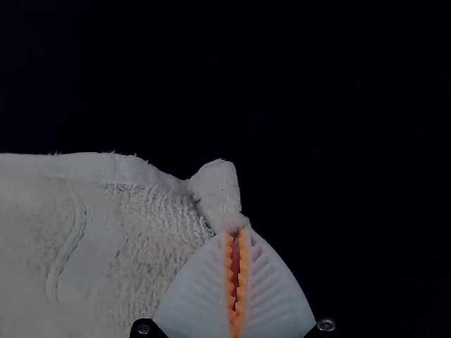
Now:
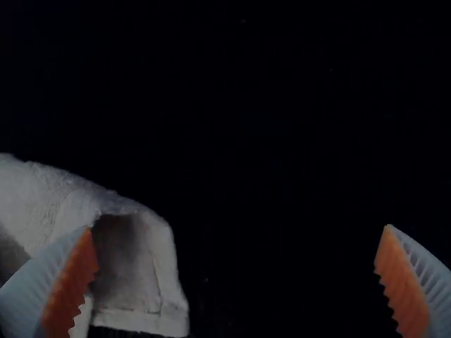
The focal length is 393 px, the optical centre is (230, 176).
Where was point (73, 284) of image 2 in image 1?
on the gripper
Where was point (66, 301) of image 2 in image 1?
on the gripper
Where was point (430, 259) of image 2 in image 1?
on the gripper
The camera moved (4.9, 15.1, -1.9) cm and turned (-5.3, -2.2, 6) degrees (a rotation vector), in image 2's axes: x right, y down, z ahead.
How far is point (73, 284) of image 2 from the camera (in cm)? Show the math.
Same point in image 1: it moves with the camera, so can't triangulate
Depth ≈ 9.5 cm
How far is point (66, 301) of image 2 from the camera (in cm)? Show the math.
Same point in image 1: it moves with the camera, so can't triangulate
Depth ≈ 8.9 cm
